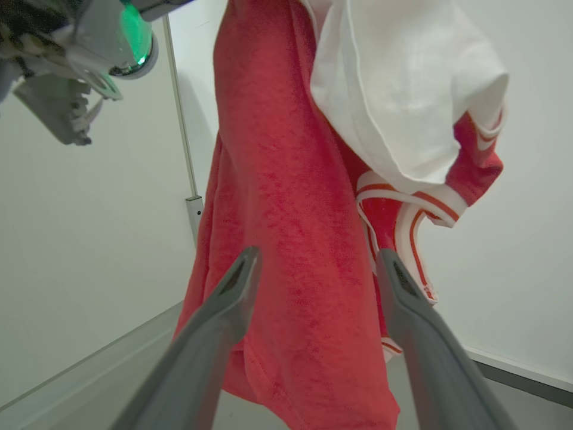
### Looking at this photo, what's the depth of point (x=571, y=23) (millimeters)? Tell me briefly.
Somewhere near 401 mm.

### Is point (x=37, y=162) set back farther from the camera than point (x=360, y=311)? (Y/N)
Y

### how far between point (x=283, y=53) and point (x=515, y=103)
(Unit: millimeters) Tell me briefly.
Somewhere around 522 mm.

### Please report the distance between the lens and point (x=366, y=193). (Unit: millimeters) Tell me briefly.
Depth: 152 mm.

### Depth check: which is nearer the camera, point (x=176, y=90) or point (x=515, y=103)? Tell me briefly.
Point (x=515, y=103) is in front.

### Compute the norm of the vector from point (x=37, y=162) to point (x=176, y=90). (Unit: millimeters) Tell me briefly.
I get 364 mm.

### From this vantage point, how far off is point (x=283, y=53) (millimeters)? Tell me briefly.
It's 147 mm away.

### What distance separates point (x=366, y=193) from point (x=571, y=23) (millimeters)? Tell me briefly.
Roughly 543 mm in a straight line.

